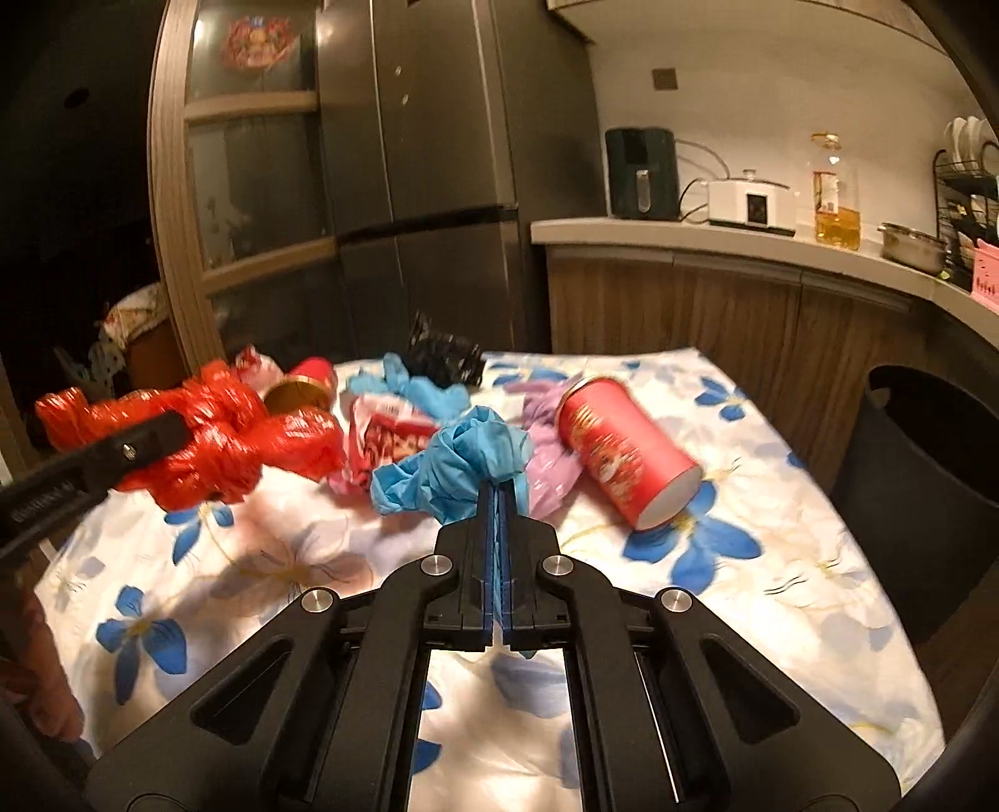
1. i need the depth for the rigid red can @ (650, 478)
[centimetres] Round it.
18 centimetres
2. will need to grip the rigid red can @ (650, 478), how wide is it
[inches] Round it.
2 inches
